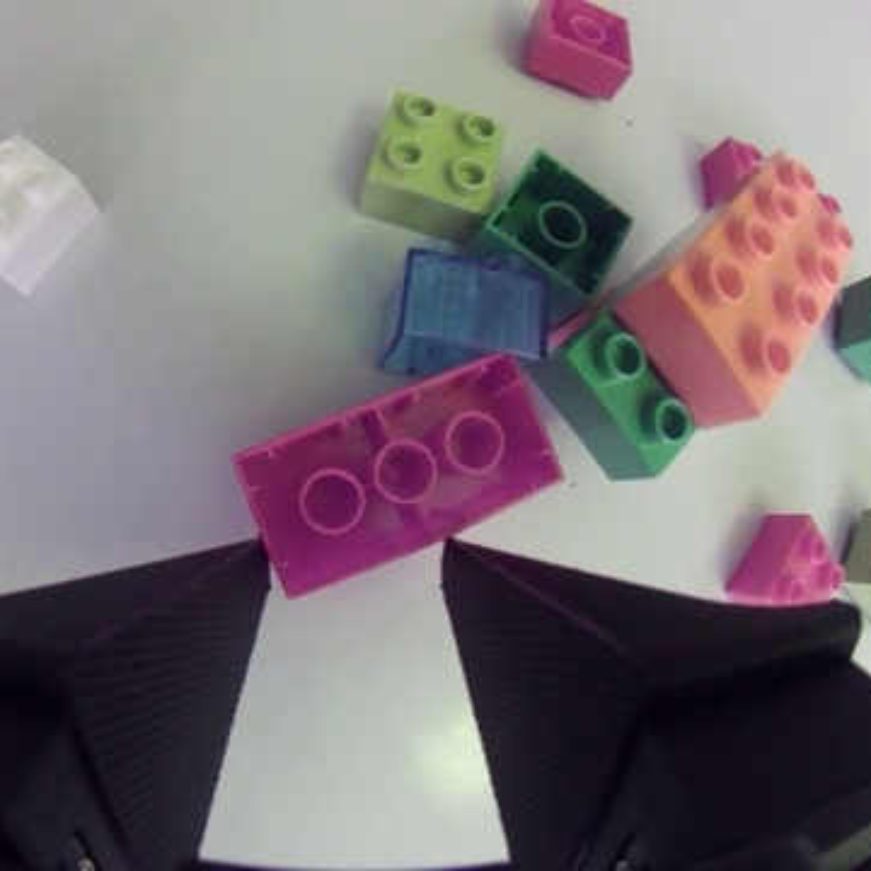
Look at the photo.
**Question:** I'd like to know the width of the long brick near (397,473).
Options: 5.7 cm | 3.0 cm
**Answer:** 3.0 cm

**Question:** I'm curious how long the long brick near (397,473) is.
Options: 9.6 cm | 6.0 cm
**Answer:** 6.0 cm

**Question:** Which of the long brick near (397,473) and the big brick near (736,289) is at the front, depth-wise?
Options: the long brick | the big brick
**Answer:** the big brick

